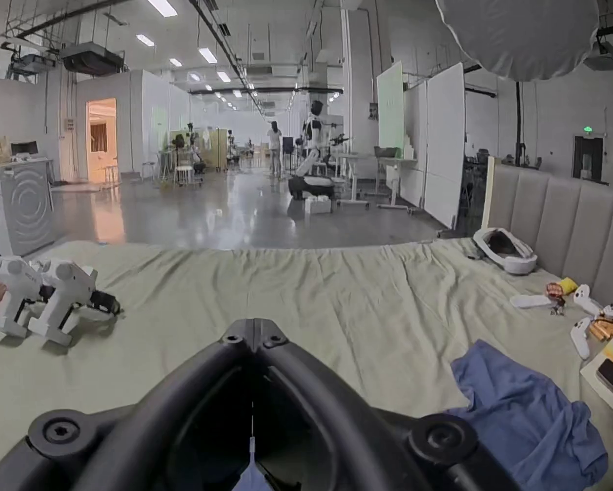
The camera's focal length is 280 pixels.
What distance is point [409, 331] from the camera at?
about 0.60 metres
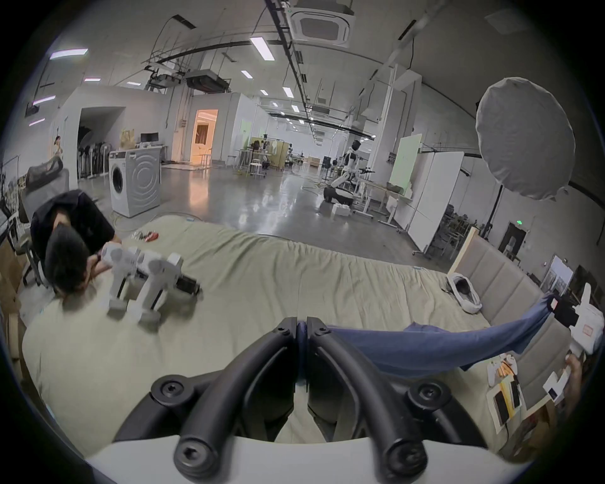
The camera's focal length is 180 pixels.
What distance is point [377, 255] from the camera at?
about 2.17 metres
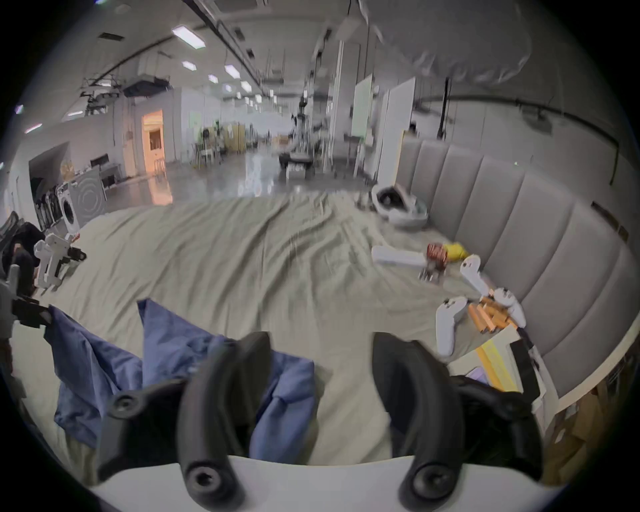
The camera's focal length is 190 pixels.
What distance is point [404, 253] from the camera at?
about 0.48 metres
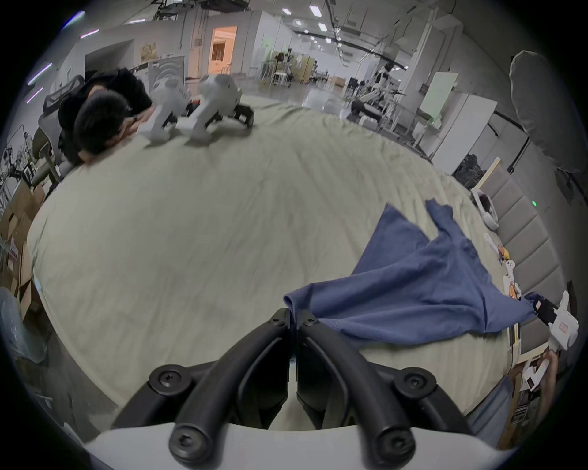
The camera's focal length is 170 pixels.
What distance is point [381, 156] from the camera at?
about 0.52 metres
